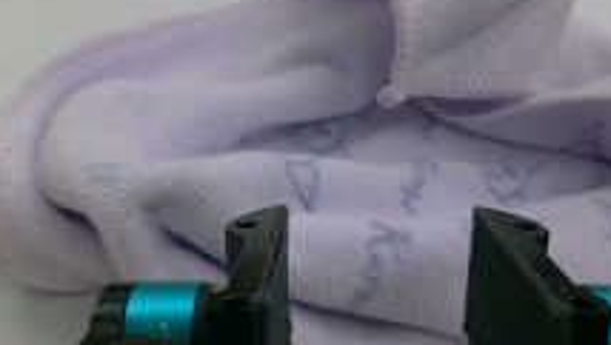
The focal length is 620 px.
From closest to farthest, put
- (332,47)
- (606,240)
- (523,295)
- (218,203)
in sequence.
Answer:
(523,295)
(218,203)
(606,240)
(332,47)

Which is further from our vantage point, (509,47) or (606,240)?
(509,47)

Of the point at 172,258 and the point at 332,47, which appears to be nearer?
the point at 172,258

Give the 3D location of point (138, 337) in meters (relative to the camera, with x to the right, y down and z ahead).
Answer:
(-0.019, 0.019, 0.071)

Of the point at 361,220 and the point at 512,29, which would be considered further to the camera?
the point at 512,29

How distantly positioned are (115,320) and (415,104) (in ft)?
0.45

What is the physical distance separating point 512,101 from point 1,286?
0.484ft

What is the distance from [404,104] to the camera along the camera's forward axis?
0.20 m

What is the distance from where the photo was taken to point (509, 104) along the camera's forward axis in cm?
18.7

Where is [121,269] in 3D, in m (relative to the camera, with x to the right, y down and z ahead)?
(-0.033, 0.017, 0.110)

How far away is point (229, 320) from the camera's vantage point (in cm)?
7.1

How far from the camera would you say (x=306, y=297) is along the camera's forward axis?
11.9cm

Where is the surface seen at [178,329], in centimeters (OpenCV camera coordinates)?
(-1.6, 2.0, 7.6)

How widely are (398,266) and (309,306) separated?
2.0cm

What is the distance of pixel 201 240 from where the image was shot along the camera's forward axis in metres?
0.12

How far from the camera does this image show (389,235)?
12.5cm

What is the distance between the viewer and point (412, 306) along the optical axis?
12.3 cm

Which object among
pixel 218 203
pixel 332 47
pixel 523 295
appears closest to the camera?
pixel 523 295

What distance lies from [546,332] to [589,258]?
92mm

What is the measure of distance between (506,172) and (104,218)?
12.2 centimetres

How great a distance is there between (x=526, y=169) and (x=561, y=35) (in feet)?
0.15

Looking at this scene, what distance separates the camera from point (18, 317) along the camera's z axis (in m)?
0.14

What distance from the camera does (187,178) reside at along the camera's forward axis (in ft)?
0.37
